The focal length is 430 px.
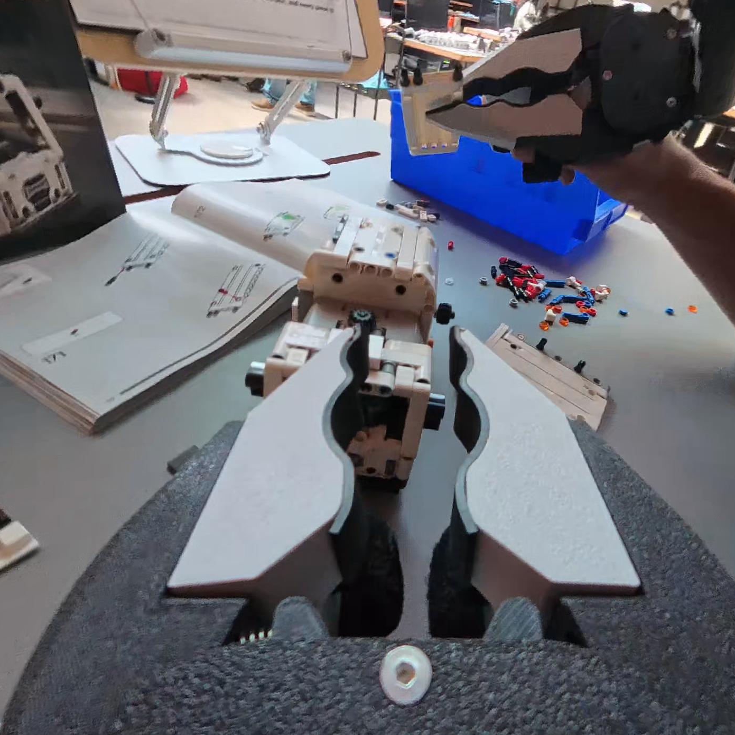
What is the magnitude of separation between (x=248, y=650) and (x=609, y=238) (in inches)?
24.59

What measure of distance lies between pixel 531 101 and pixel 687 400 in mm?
250

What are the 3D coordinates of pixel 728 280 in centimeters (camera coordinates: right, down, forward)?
(28.6, -6.8, 30.7)

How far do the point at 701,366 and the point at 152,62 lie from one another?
547mm

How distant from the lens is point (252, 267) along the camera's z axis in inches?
13.56

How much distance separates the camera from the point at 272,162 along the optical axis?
0.57m

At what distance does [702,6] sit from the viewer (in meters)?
0.19

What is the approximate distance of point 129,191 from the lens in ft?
1.54

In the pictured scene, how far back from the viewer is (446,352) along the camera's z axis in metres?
0.32

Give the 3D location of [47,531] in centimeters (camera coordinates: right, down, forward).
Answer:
(-13.6, 7.2, 19.9)

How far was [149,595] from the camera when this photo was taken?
64 mm

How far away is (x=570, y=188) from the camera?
16.86 inches

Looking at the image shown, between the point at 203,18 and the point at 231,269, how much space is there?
0.833 ft

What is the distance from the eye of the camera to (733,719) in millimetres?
44

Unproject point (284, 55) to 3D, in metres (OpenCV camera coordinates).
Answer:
(-0.077, -0.306, 0.440)

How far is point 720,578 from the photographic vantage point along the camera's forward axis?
0.06 metres

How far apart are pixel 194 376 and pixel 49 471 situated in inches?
3.34
